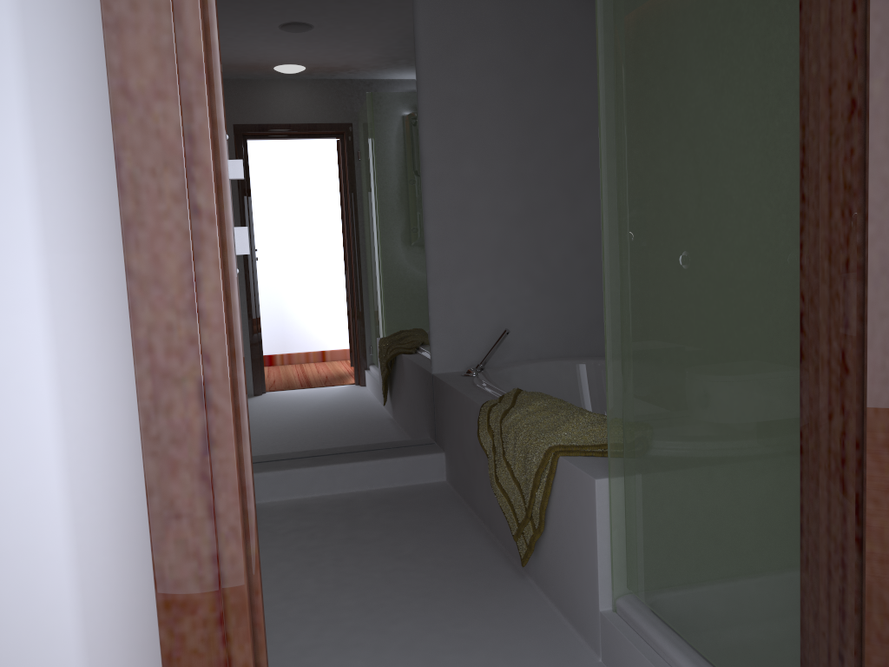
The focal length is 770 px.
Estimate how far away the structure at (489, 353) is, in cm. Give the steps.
Edges: (508, 329), (464, 376)
Actual span ≈ 28.5 cm
Span in pixels = √((508 - 464)² + (376 - 329)²) = 64 px
Depth = focal length × actual span / span in pixels = 770 × 28.5 / 64 = 342.9 cm
